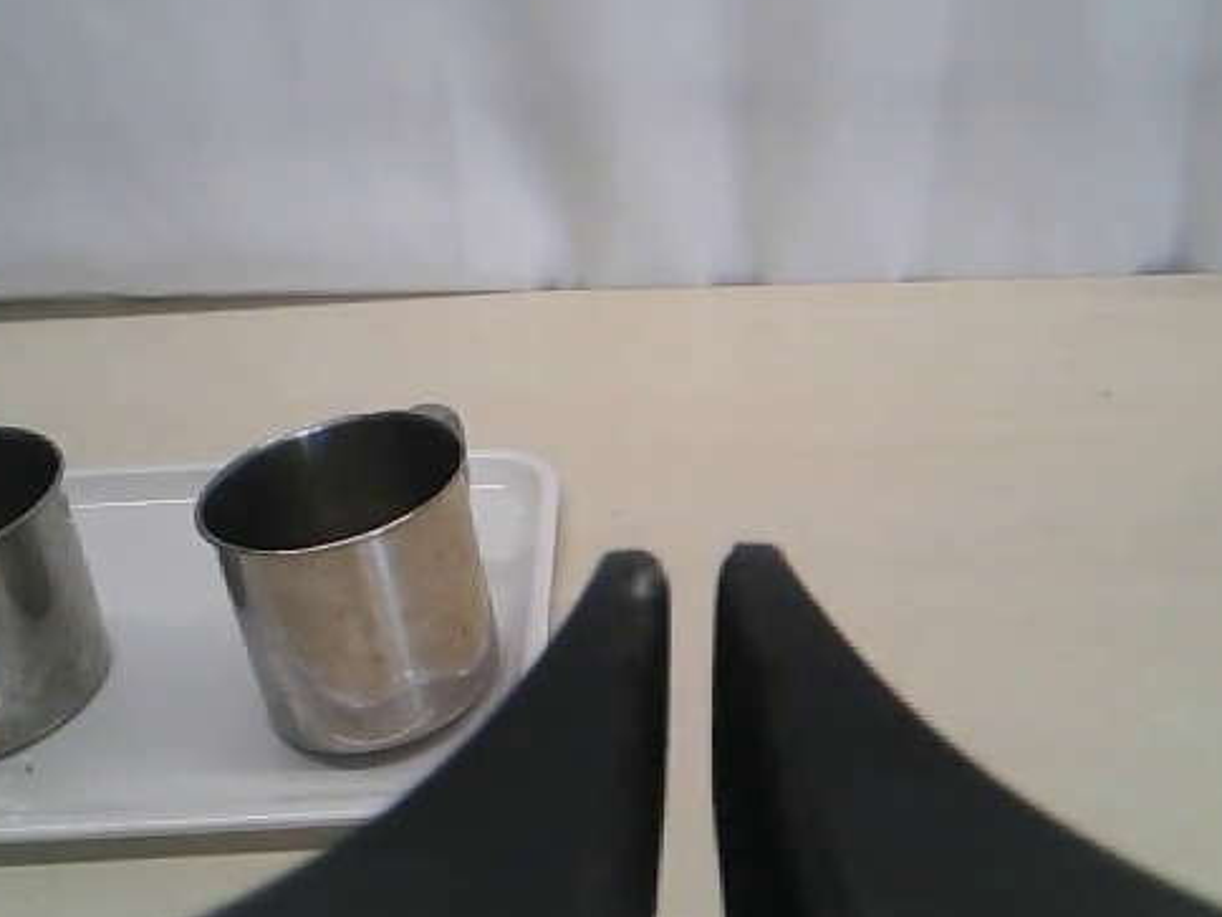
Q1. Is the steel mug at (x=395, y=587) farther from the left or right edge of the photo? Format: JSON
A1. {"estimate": "right"}

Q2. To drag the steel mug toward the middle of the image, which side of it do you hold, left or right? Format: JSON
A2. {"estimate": "right"}

